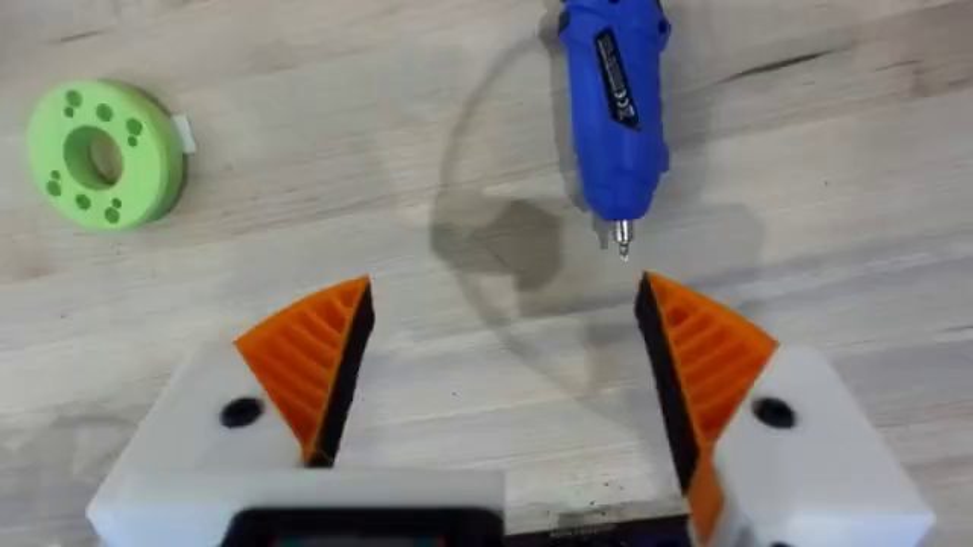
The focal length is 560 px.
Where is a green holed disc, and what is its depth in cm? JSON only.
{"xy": [102, 137], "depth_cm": 34.4}
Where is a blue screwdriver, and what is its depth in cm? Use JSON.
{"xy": [613, 31], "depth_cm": 27.0}
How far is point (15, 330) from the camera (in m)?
0.388
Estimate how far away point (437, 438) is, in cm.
38.2
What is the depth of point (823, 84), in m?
0.307
